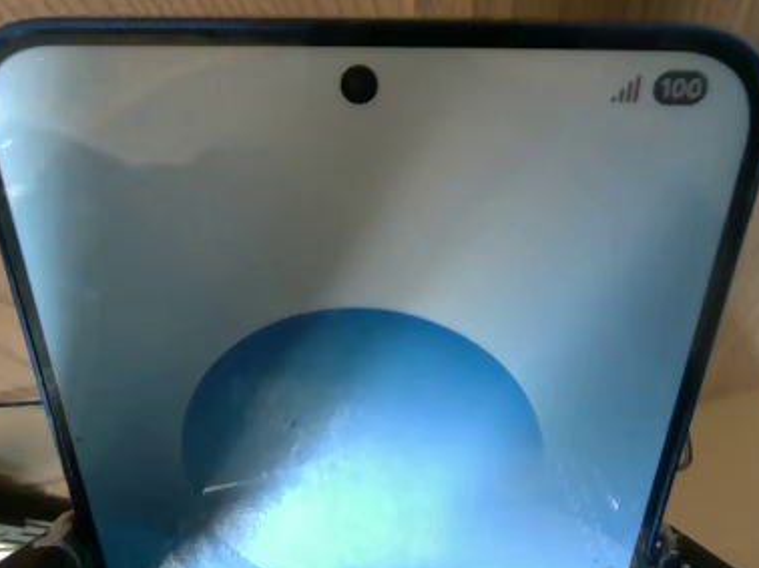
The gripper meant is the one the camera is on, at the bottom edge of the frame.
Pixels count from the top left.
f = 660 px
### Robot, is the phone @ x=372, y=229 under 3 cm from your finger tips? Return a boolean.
False

